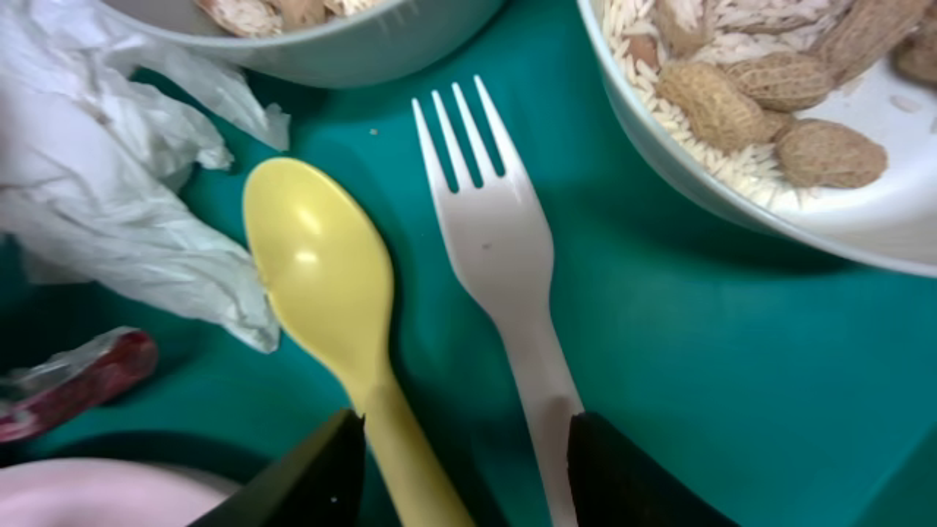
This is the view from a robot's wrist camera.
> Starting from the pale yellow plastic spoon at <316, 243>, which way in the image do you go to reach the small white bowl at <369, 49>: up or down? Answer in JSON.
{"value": "up"}
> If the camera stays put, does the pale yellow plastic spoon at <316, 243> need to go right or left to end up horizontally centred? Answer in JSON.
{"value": "right"}
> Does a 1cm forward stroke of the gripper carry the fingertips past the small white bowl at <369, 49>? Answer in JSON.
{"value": false}
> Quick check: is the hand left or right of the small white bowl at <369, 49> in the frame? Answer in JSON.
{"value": "right"}
